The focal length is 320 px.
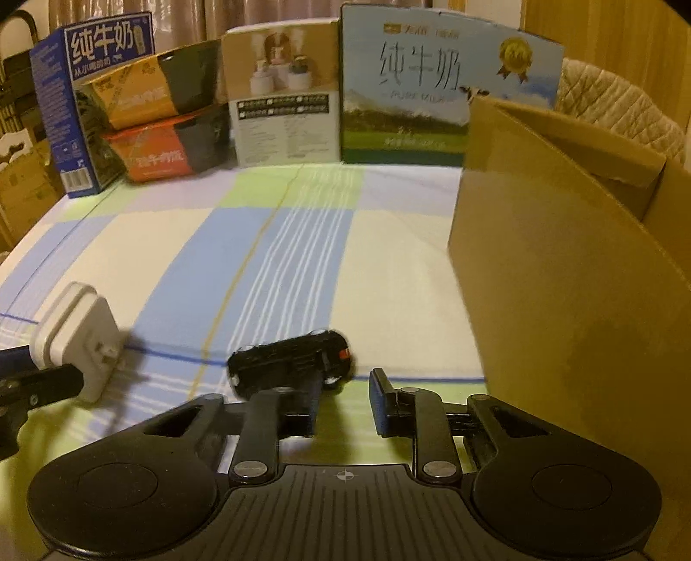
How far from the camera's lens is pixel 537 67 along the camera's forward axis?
0.855 ft

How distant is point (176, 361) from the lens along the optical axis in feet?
0.610

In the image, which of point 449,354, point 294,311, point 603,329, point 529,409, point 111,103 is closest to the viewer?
point 603,329

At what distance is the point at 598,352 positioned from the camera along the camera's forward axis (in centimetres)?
7.4

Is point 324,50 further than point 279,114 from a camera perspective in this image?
No

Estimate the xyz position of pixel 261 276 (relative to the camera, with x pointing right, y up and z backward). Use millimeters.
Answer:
(-60, 17, -237)

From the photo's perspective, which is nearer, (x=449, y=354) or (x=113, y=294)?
(x=449, y=354)

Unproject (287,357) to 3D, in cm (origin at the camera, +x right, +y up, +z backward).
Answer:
(-2.3, -2.5, -13.5)

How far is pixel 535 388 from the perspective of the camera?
0.115 metres

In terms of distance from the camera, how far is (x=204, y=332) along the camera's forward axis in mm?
201

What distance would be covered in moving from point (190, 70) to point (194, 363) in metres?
0.323

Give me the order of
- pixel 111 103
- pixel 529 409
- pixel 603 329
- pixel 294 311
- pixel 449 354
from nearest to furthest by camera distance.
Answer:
pixel 603 329 → pixel 529 409 → pixel 449 354 → pixel 294 311 → pixel 111 103

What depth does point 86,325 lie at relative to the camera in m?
0.143

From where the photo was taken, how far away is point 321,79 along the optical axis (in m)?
0.299

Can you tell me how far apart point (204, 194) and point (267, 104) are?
0.418 feet

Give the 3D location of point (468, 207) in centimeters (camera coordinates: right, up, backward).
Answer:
(8.2, 6.0, -19.5)

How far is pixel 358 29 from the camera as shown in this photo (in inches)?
9.89

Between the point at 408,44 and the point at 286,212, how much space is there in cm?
23.0

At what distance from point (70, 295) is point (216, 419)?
152 millimetres

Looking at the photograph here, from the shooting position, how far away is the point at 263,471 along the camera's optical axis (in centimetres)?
5.7

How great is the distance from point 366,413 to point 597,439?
117mm

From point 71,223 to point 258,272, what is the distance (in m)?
0.330

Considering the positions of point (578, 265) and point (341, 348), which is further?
point (341, 348)
